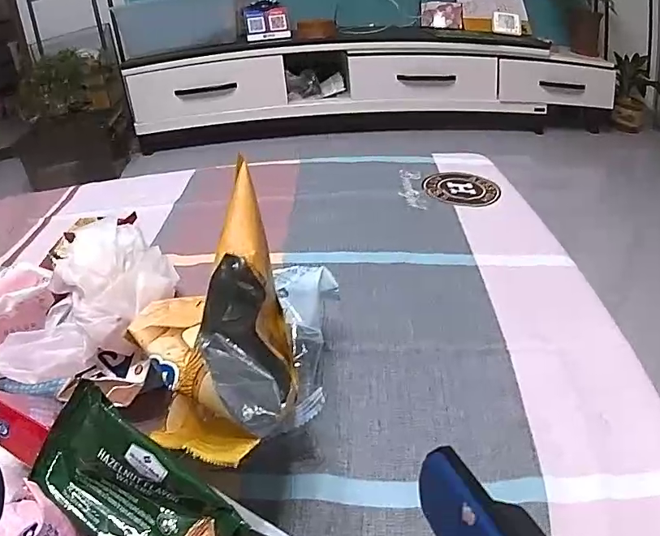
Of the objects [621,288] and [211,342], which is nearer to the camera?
[211,342]

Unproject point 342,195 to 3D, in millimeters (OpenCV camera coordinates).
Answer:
(14, -71, 491)

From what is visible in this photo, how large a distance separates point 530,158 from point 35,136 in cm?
183.3

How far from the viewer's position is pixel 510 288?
0.359 metres

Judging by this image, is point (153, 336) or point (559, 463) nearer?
point (153, 336)

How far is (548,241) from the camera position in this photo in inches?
16.31

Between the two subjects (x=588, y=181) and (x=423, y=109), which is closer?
(x=588, y=181)

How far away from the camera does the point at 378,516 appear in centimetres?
21.2

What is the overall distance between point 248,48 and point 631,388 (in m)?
1.730

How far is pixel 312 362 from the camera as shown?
0.260m

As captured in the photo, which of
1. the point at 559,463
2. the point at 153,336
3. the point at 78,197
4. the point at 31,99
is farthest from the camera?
the point at 31,99

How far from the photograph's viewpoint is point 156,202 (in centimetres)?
50.2

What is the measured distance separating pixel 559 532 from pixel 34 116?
2177 millimetres

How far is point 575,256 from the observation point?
1168 millimetres

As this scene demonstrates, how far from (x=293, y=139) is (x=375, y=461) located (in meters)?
1.752

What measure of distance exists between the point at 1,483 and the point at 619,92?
8.407 ft

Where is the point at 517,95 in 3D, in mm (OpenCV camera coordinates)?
(787, -697, 1854)

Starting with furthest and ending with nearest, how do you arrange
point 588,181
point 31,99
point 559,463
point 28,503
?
point 31,99 → point 588,181 → point 559,463 → point 28,503

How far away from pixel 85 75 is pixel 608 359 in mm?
2042

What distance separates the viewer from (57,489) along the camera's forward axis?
0.161 m

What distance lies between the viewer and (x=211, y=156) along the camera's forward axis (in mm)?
1779

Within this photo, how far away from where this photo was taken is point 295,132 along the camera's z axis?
1904mm

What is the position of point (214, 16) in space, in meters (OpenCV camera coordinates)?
(-0.383, -0.956, 1.682)
